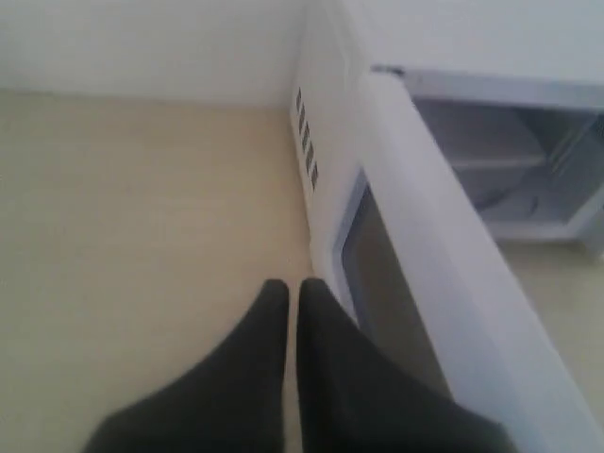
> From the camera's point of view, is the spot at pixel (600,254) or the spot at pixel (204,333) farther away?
spot at pixel (600,254)
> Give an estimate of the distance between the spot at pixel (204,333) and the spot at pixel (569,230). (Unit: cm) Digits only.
42.6
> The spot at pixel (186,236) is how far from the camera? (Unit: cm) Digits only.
54.1
